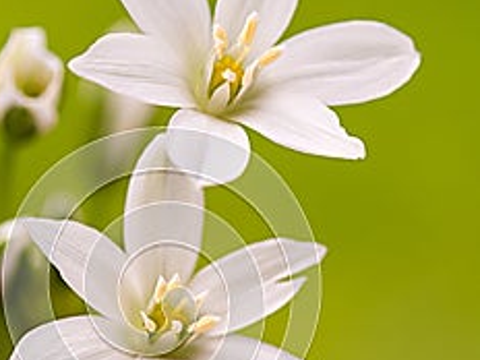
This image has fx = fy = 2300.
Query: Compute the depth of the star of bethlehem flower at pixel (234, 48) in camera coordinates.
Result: about 9.9in
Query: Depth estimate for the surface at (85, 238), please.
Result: about 9.2in
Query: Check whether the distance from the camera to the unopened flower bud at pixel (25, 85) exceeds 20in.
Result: no
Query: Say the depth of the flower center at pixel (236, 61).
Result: about 9.8in
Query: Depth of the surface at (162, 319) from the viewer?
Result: about 9.5in
